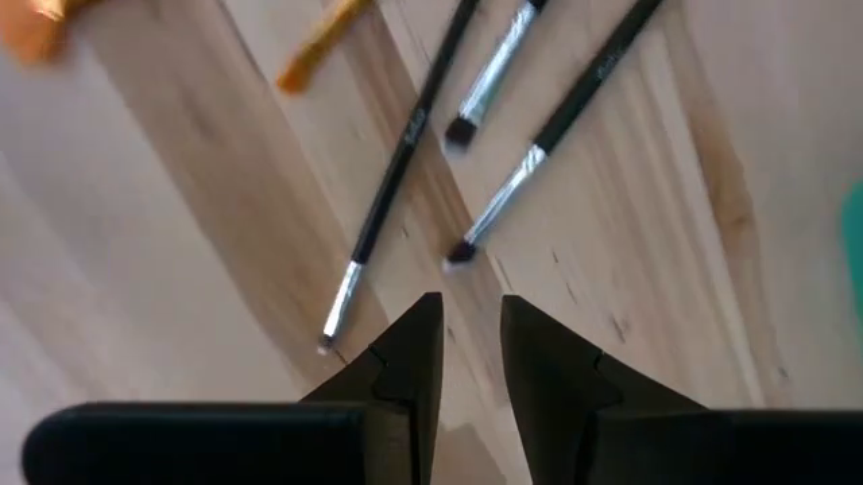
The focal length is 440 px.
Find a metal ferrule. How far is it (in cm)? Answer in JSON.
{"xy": [534, 159], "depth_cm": 15.7}
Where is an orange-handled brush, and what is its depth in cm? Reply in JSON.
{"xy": [331, 28], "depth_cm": 14.2}
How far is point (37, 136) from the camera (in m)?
0.14
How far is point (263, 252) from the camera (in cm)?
15.6
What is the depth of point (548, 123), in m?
0.16
